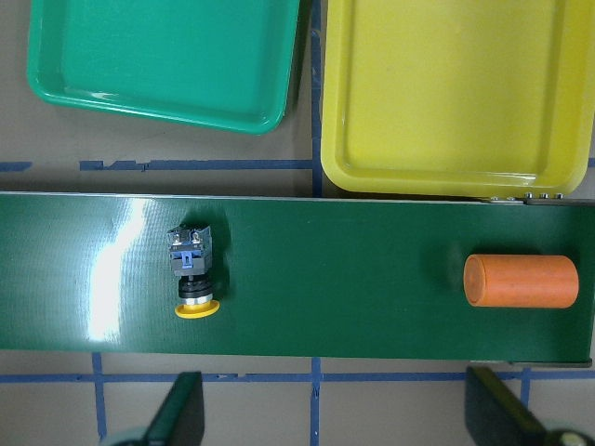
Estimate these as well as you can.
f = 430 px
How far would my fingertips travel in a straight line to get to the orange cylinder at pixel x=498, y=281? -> Right now, the orange cylinder at pixel x=498, y=281 is 25.8 centimeters from the gripper tips.
